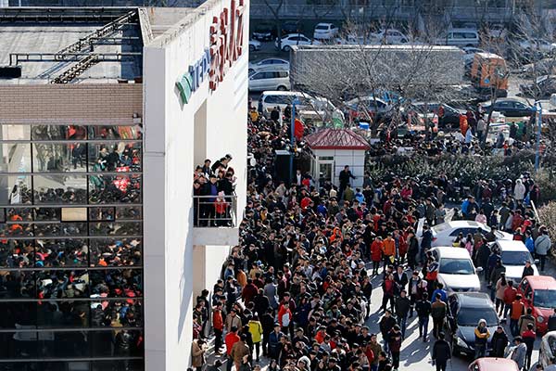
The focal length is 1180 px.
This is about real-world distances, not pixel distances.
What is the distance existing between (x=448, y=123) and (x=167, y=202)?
98.9 feet

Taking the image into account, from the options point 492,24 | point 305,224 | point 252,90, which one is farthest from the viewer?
point 492,24

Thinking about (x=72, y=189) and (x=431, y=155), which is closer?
(x=72, y=189)

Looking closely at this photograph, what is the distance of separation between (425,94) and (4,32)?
21.7m

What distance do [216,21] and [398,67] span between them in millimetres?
19904

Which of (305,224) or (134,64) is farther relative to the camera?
(305,224)

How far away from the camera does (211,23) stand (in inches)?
968

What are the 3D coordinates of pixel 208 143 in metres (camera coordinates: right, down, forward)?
(-1.55, -0.93, 26.11)

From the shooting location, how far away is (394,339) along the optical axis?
23.5 meters

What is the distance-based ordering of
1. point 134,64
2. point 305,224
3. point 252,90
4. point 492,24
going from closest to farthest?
point 134,64
point 305,224
point 252,90
point 492,24

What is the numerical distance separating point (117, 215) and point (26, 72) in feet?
12.6

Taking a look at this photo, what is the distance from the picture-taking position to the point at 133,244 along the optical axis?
19.5 meters

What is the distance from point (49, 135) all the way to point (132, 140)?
1.34m

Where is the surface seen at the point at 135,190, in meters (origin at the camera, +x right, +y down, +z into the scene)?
(-2.35, 0.08, 19.45)

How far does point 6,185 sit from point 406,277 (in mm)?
11238

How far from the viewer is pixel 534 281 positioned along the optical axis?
27.3m

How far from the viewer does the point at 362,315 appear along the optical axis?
24.6 metres

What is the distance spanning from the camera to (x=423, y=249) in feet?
102

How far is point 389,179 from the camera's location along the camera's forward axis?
125 feet

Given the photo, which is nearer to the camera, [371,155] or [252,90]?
[371,155]

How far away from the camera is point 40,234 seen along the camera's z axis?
19281 mm

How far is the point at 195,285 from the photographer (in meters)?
25.8

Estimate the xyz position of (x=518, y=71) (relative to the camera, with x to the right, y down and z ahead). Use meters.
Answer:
(10.94, -5.16, 53.59)
